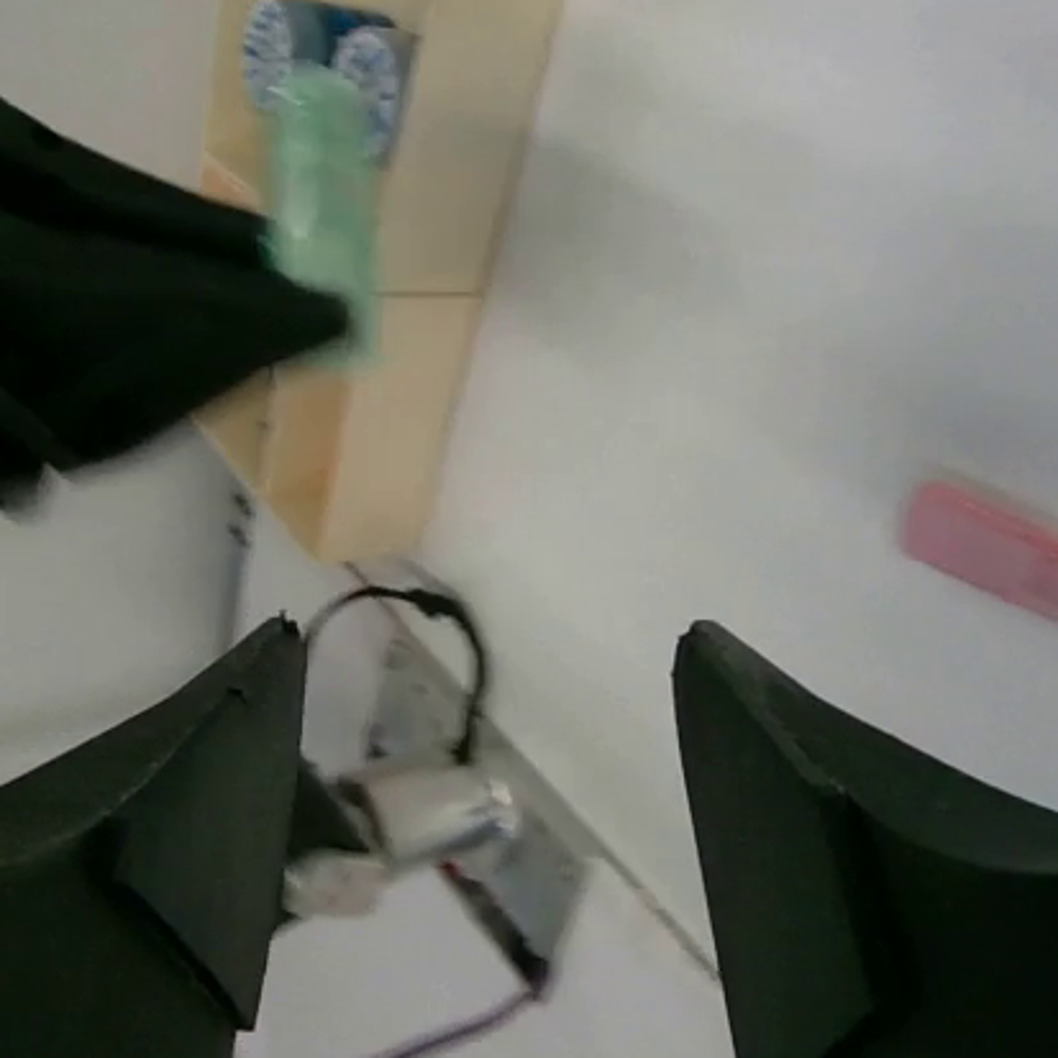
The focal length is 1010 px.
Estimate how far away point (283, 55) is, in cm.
53.1
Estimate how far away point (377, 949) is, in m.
0.721
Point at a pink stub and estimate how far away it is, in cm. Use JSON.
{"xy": [967, 531], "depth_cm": 33.6}
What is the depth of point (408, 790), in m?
0.552
